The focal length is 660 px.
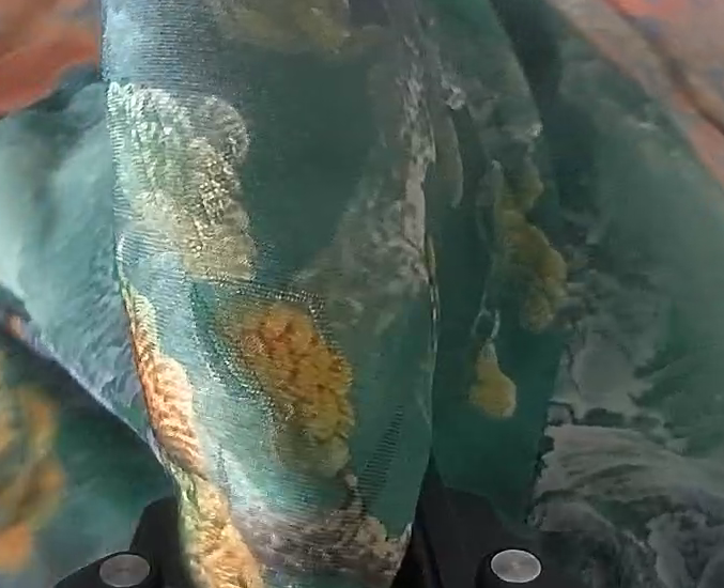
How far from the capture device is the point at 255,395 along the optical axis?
0.223 feet

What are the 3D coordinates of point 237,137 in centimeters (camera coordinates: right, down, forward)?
(-1.3, -1.6, 6.6)

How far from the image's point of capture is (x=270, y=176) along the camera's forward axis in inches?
2.65

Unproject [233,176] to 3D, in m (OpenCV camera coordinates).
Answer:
(-0.013, -0.012, 0.066)

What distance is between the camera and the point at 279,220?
6.8cm

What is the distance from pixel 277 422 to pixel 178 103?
1.41 inches

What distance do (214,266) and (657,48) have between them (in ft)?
1.455

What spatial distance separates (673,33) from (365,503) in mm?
474

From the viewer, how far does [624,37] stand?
1.330 ft

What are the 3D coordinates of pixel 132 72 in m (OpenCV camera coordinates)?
(-0.026, -0.025, 0.068)

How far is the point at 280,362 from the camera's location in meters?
0.069

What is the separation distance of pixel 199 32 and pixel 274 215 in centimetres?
2.2

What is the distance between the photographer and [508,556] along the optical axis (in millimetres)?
79

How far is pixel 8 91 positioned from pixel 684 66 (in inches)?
16.82

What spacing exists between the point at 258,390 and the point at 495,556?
0.038 metres

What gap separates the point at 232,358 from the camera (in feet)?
0.222

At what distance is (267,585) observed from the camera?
7.2cm

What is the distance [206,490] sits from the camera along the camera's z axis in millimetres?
72
